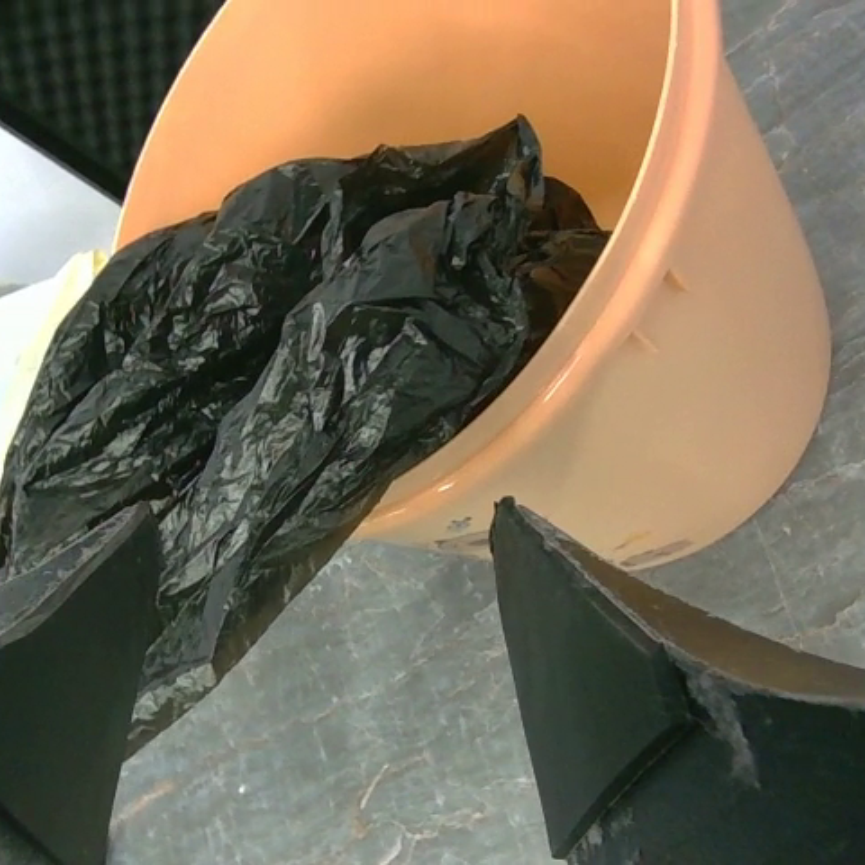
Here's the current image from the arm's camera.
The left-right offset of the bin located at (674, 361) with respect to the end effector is 3.7 inches to the right.
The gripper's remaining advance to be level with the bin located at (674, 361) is 2.7 inches.
